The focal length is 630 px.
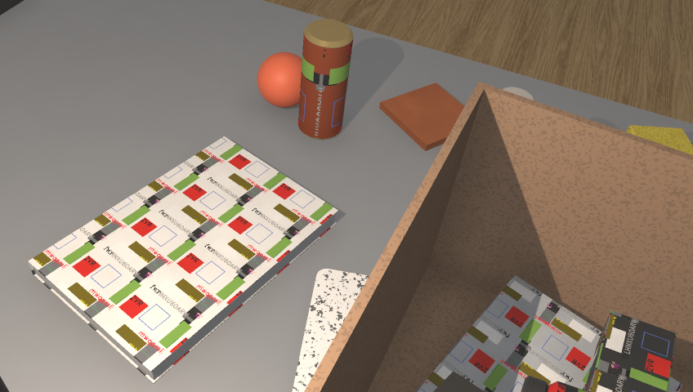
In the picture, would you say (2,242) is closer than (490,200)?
No

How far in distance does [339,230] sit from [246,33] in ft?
1.25

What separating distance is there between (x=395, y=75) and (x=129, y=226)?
421 mm

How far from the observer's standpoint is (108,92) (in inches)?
30.36

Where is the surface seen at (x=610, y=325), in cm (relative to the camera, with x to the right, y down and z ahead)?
(19.7, 9.6, 47.1)

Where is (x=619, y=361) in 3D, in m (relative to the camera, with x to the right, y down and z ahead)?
(0.192, 0.116, 0.445)

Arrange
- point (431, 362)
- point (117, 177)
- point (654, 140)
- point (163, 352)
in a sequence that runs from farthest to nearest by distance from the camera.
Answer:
1. point (654, 140)
2. point (117, 177)
3. point (431, 362)
4. point (163, 352)

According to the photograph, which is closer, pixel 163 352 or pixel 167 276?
pixel 163 352

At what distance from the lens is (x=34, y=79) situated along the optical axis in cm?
77.4

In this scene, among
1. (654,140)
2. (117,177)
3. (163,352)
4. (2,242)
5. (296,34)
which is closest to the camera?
(163,352)

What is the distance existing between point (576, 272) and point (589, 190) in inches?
3.65

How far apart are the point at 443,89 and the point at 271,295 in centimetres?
39.0

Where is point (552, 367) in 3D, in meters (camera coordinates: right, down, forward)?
(0.160, 0.133, 0.490)

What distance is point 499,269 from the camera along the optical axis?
59.0cm

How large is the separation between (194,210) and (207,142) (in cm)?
12.7

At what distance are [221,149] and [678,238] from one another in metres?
0.45

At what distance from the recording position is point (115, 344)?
1.752 feet

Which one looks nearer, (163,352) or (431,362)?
(163,352)

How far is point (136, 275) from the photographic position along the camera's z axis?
0.56 metres

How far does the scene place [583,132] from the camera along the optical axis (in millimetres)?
463

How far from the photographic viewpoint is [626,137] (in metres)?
0.45

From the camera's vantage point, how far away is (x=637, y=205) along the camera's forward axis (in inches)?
19.01

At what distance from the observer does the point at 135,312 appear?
1.768 feet
